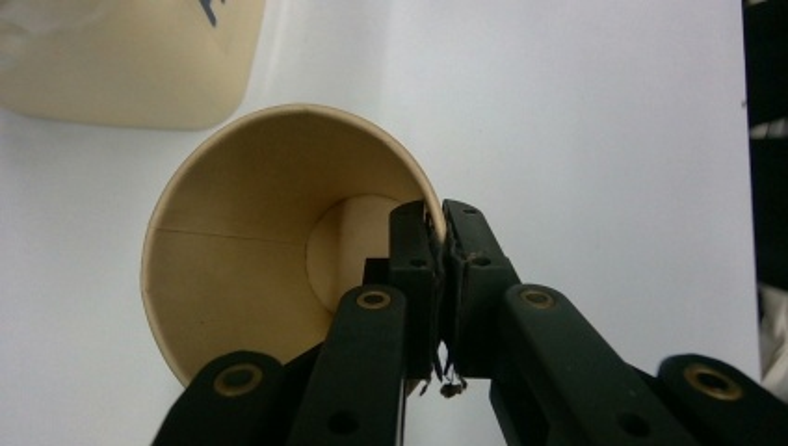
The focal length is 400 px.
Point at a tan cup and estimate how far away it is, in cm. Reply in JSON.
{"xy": [285, 190], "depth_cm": 16.2}
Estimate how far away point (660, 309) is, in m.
0.182
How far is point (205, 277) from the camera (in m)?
0.130
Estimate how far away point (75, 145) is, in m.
0.213
